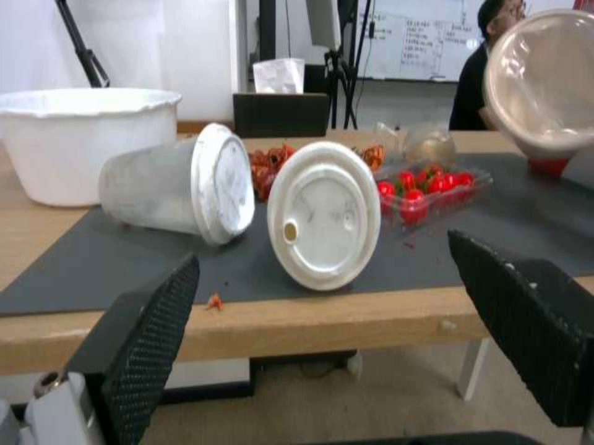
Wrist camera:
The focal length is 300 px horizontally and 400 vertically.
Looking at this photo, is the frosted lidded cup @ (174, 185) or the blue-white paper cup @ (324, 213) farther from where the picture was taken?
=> The frosted lidded cup
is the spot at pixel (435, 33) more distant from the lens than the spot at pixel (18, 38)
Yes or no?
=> Yes
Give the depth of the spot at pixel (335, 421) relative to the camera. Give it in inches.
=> Around 41.5 inches
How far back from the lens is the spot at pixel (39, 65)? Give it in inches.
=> Around 28.1 inches
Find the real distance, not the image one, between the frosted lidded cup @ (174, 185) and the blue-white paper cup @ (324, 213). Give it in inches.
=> Around 5.5 inches
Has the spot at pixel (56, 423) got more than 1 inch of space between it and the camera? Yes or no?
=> Yes
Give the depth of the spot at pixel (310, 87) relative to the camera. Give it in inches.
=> Around 98.5 inches
